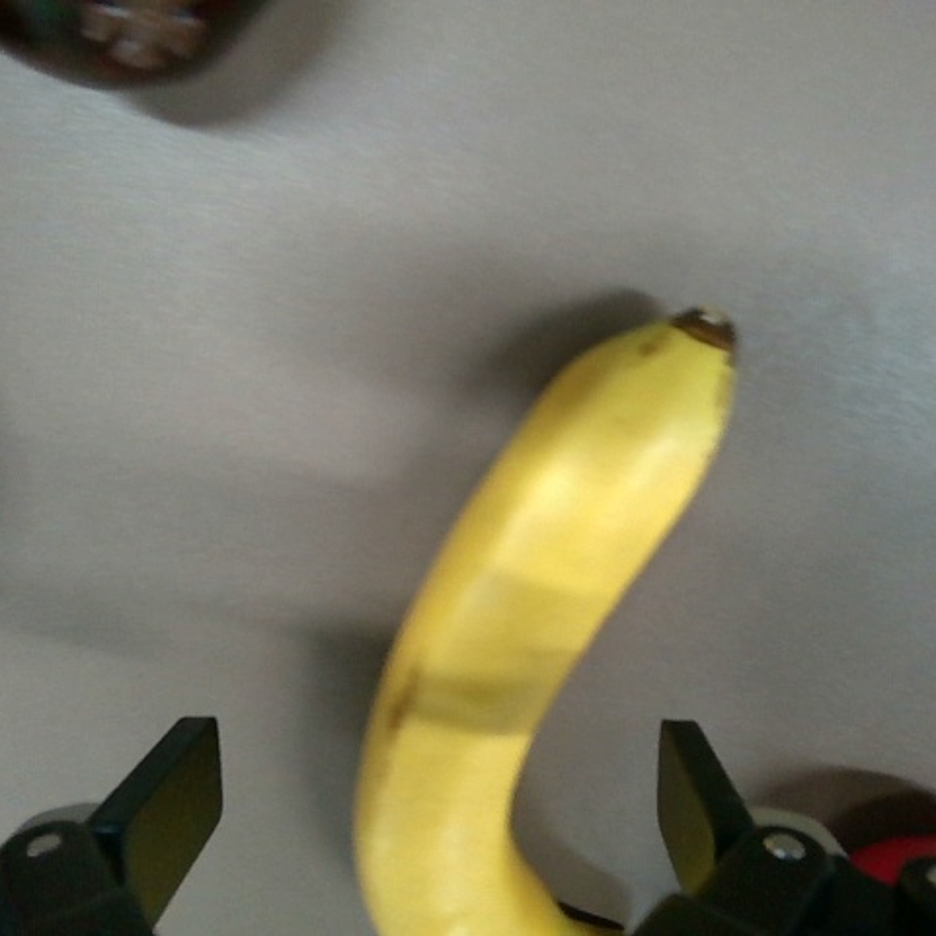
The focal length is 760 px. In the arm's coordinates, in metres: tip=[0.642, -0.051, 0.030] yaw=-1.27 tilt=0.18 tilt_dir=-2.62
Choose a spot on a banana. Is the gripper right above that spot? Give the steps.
Banana: pixel (603, 467)
Where the gripper would land: (438, 762)
Offset right in the image ≈ 0.034 m
Offset up in the image ≈ 0.066 m
Image right, in the arm's axes = (cos(yaw), sin(yaw)) = (cos(-1.27), sin(-1.27)) = (0.296, -0.955)
Image up, in the arm's axes = (-sin(yaw), cos(yaw)) = (0.955, 0.296)
Move = offset right × image right + offset up × image up = 0.034 × (0.296, -0.955) + 0.066 × (0.955, 0.296) = (0.073, -0.013) m
Goal = tip + move = (0.642, -0.051) + (0.073, -0.013) = (0.715, -0.064) m
Length of the move = √(0.073² + (-0.013)²) = 0.074 m
Lined up (within 0.02 m)? 0.074 ≥ 0.02, so no
